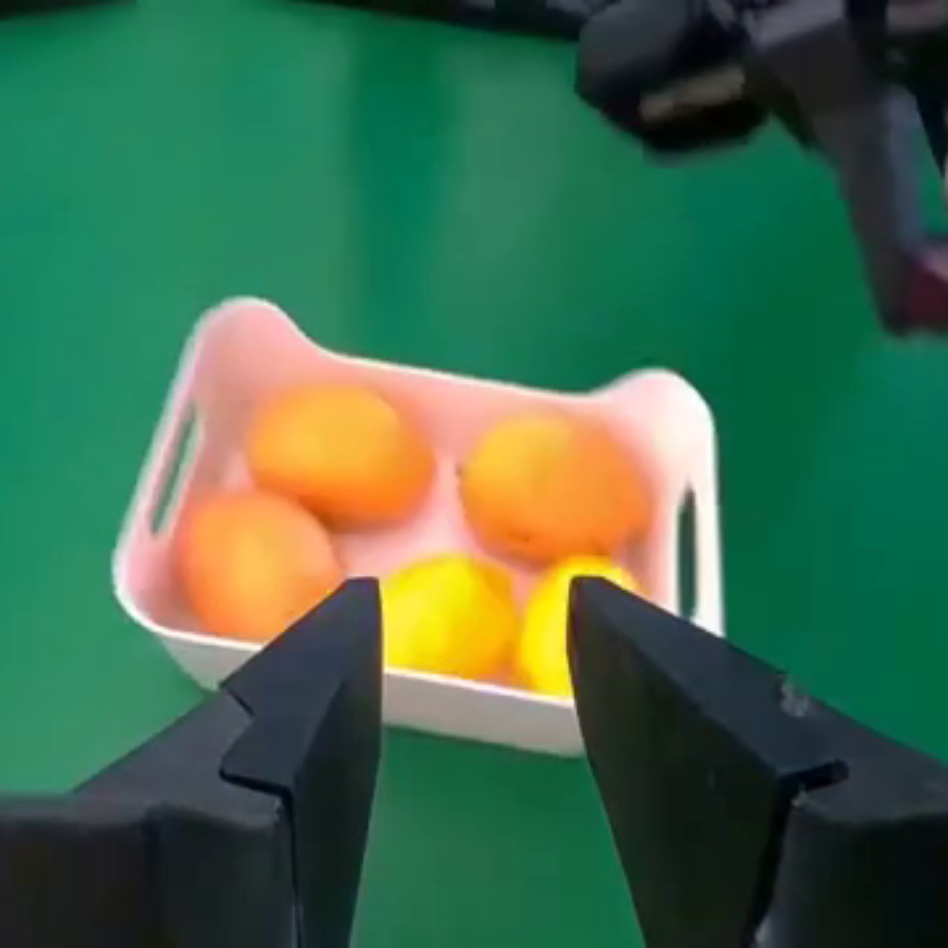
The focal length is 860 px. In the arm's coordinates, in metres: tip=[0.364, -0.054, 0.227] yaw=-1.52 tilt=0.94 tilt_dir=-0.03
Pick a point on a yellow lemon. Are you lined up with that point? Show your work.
Yellow lemon: pixel (543, 667)
Spot straight below the gripper: (351, 893)
Offset right in the picture ~ 0.061 m
Offset up in the picture ~ 0.067 m
Picture right, in the arm's axes = (cos(yaw), sin(yaw)) = (cos(-1.52), sin(-1.52)) = (0.051, -0.999)
Picture up, in the arm's axes = (-sin(yaw), cos(yaw)) = (0.999, 0.051)
Move = offset right * picture right + offset up * picture up = 0.061 * (0.051, -0.999) + 0.067 * (0.999, 0.051) = (0.070, -0.058) m
New position = tip + move = (0.364, -0.054) + (0.070, -0.058) = (0.434, -0.112) m
Length of the move = sqrt(0.070**2 + (-0.058)**2) = 0.091 m
Lined up (within 0.02 m)? 0.091 >= 0.02, so no
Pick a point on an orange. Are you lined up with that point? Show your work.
Orange: pixel (341, 451)
Spot straight below the gripper: (351, 893)
Offset right in the picture ~ -0.014 m
Offset up in the picture ~ 0.146 m
Picture right, in the arm's axes = (cos(yaw), sin(yaw)) = (cos(-1.52), sin(-1.52)) = (0.051, -0.999)
Picture up, in the arm's axes = (-sin(yaw), cos(yaw)) = (0.999, 0.051)
Move = offset right * picture right + offset up * picture up = -0.014 * (0.051, -0.999) + 0.146 * (0.999, 0.051) = (0.145, 0.021) m
New position = tip + move = (0.364, -0.054) + (0.145, 0.021) = (0.509, -0.033) m
Length of the move = sqrt(0.145**2 + 0.021**2) = 0.147 m
Lined up (within 0.02 m)? 0.147 >= 0.02, so no
